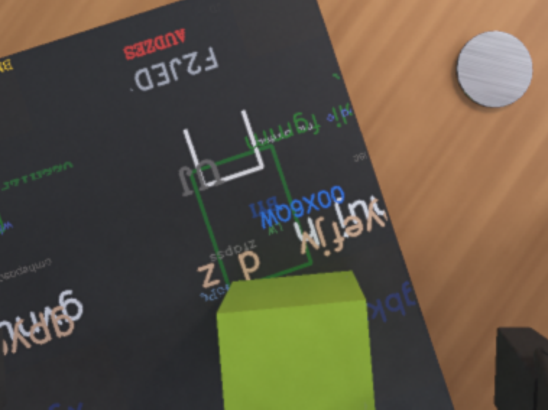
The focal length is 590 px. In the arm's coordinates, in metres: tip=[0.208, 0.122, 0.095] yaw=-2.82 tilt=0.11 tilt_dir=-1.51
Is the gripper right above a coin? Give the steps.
Coin: at (493, 70)
Going straight down, the gripper lands at: (258, 331)
Error right in the picture ≈ 0.067 m
Error up in the picture ≈ 0.071 m
Picture right, in the arm's axes = (cos(yaw), sin(yaw)) = (cos(-2.82), sin(-2.82)) = (-0.949, -0.316)
Picture up, in the arm's axes = (-sin(yaw), cos(yaw)) = (0.316, -0.949)
Move = error right · picture right + error up · picture up = 0.067 · (-0.949, -0.316) + 0.071 · (0.316, -0.949) = (-0.041, -0.089) m
Goal = tip + move = (0.208, 0.122) + (-0.041, -0.089) = (0.167, 0.033) m
Distance to move = √((-0.041)² + (-0.089)²) = 0.098 m
Lined up (within 0.02 m)? 0.098 ≥ 0.02, so no
